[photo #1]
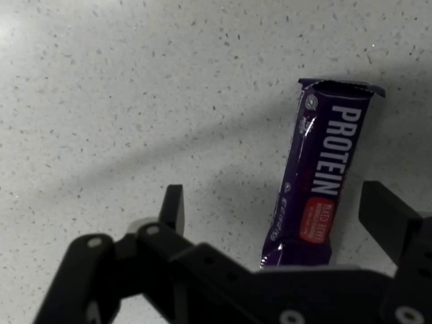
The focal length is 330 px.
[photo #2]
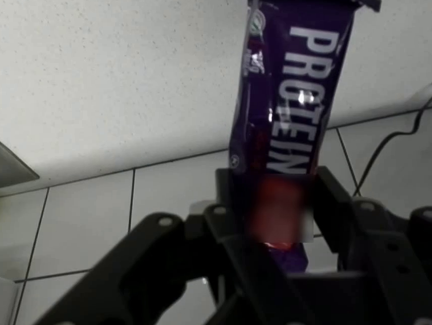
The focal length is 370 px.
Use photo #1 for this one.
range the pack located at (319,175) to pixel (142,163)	12.0 centimetres
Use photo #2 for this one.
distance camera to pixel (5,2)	45.0 centimetres
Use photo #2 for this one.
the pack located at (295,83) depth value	13.2 centimetres
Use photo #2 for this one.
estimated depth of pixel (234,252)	9.8 centimetres
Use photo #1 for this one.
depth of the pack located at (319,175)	21.0 centimetres
